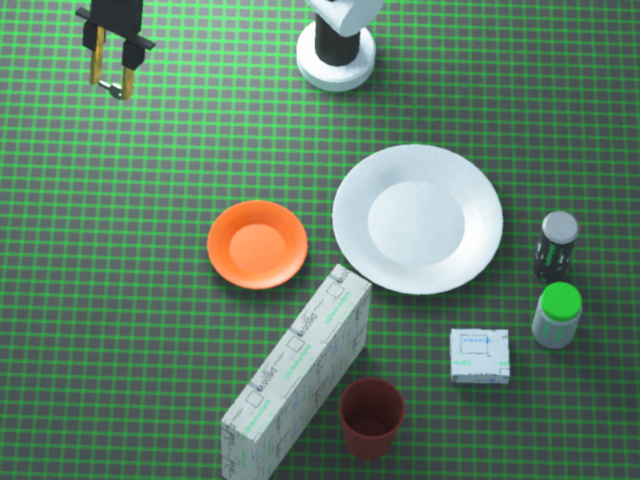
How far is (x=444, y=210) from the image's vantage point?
10.536 feet

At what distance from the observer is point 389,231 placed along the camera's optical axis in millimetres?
3192

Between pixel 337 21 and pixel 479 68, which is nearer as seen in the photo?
pixel 337 21

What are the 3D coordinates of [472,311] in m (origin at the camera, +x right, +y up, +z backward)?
(0.224, -0.105, -3.138)

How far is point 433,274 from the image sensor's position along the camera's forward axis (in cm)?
315.4

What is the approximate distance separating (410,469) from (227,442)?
291 millimetres

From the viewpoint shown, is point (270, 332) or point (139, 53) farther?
point (270, 332)

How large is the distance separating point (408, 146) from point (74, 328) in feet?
1.892

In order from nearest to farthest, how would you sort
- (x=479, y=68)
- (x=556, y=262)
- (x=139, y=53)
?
(x=139, y=53), (x=556, y=262), (x=479, y=68)

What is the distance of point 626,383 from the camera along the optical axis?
10.142 feet

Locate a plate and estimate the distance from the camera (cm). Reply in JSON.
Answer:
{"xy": [257, 244], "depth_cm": 317.5}

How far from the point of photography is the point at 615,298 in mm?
3155

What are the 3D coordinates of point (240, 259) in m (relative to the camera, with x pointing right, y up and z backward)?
(-0.118, -0.029, -3.162)

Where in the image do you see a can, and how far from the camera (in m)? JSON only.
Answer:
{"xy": [555, 246], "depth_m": 3.058}

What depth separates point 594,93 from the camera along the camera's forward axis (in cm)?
332.1

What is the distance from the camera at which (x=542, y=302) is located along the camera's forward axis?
3.035 meters

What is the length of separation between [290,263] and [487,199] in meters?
0.315

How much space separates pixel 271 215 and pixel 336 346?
1.055ft

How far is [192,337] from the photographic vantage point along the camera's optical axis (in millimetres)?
3105
